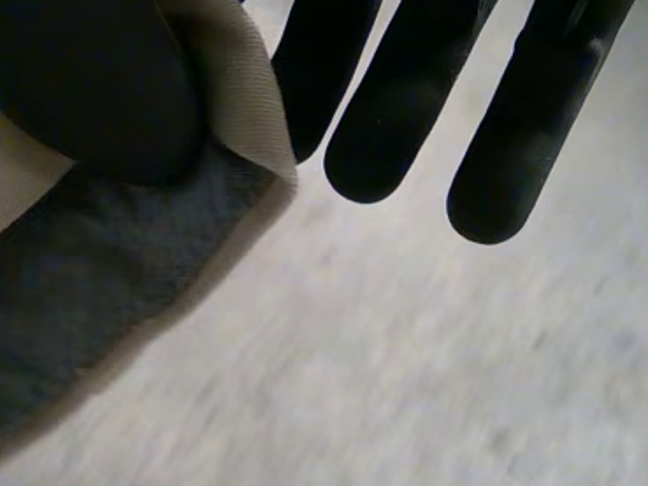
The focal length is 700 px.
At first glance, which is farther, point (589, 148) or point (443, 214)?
point (589, 148)

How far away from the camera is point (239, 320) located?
596 millimetres

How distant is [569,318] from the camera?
2.501 ft

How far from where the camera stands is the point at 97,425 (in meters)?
0.506

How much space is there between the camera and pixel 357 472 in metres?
0.578

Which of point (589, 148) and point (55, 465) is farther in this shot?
point (589, 148)

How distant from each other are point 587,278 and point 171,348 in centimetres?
49.1

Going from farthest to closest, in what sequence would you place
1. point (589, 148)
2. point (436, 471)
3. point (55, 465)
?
point (589, 148) > point (436, 471) > point (55, 465)

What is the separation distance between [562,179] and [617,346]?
0.707 feet

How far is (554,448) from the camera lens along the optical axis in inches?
26.50

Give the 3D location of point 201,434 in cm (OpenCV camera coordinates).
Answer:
(-9.6, 14.9, 53.7)

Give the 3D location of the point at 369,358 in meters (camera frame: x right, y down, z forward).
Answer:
(0.040, 0.104, 0.634)

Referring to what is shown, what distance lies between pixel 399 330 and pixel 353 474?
0.478 ft

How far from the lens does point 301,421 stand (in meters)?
0.577

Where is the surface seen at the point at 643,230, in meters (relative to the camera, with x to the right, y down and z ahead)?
(0.398, -0.016, 0.889)

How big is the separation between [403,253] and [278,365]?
0.624 feet

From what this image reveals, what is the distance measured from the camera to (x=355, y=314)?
64.9 centimetres

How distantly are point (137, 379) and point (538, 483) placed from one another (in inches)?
14.75

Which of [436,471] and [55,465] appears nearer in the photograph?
[55,465]

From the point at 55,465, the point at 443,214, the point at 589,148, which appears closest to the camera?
the point at 55,465

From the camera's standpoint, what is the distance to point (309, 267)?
0.653 metres

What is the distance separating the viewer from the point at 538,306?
0.752 metres

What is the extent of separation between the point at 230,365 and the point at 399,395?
0.158 meters
